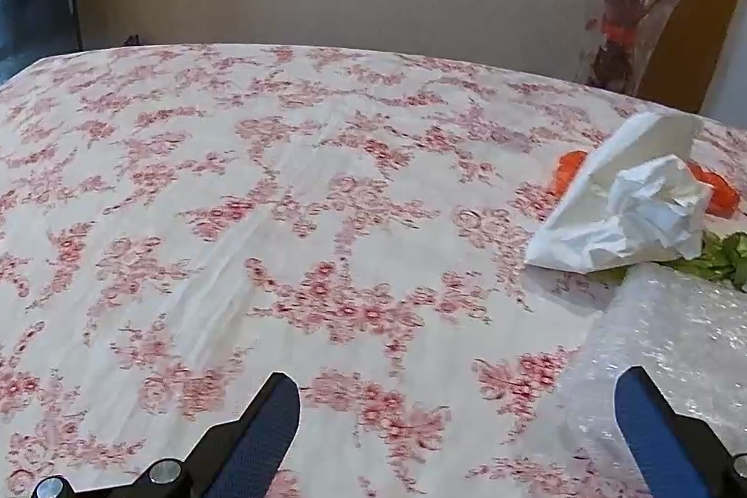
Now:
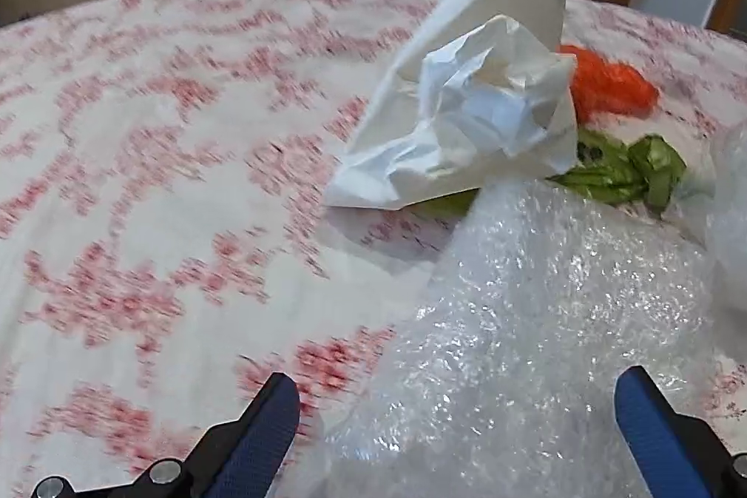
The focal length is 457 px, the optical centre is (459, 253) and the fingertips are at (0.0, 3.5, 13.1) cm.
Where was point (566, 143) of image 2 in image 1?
[694, 240]
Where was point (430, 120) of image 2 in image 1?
[618, 217]
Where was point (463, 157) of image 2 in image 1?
[637, 245]
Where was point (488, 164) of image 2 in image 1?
[647, 250]
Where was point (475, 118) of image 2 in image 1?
[646, 218]
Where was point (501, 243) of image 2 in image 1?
[644, 302]
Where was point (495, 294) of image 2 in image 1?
[643, 335]
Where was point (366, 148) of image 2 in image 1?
[562, 227]
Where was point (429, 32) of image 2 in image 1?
[611, 153]
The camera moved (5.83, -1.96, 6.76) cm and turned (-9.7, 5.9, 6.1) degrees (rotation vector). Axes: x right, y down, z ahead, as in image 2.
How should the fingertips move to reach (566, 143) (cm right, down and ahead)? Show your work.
Match in image 1: (694, 240)
Lens distortion: too large to triangulate
Estimated depth ≈ 14.7 cm
Right of the camera ≈ 3.6 cm
Down from the camera ≈ -3.7 cm
From the fingertips = (right, down, depth) - fingertips = (3.6, -3.7, 14.7) - (0.0, 3.5, 13.1) = (3.6, -7.2, 1.6) cm
If I closed now, would that point be between the fingertips? no
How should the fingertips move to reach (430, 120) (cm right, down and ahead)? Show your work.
Match in image 1: (618, 217)
Lens distortion: too large to triangulate
Estimated depth ≈ 13.9 cm
Right of the camera ≈ -0.9 cm
Down from the camera ≈ -4.2 cm
From the fingertips = (right, down, depth) - fingertips = (-0.9, -4.2, 13.9) - (0.0, 3.5, 13.1) = (-0.9, -7.7, 0.8) cm
If I closed now, would that point be between the fingertips? no
